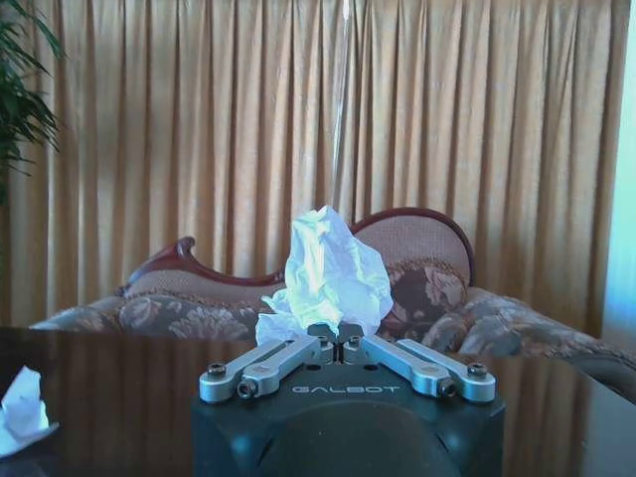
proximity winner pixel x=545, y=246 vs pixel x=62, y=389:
pixel x=62, y=389
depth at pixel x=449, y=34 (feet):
8
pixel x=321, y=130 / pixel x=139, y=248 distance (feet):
4
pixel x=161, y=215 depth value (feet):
8
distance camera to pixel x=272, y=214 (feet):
8
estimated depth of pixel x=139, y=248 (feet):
8
